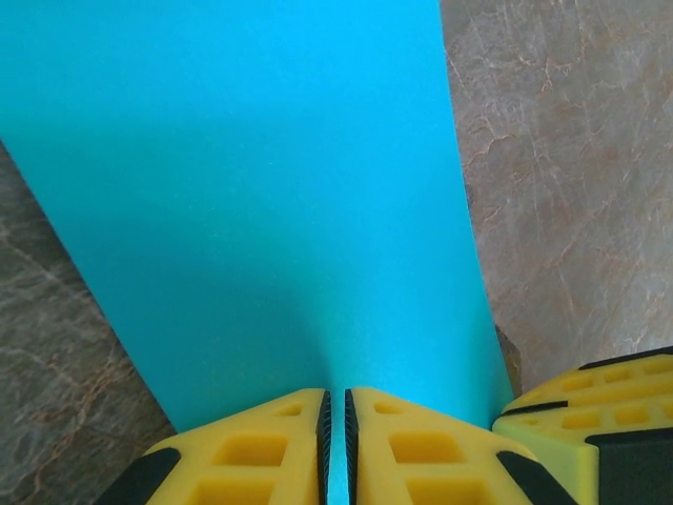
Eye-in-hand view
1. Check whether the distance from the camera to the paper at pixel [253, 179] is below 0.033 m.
nope
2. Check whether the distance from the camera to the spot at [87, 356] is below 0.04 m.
nope
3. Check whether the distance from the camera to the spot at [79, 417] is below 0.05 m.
nope
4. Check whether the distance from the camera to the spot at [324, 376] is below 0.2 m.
yep
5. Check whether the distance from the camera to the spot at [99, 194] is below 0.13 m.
yep
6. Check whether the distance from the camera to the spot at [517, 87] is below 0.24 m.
yep
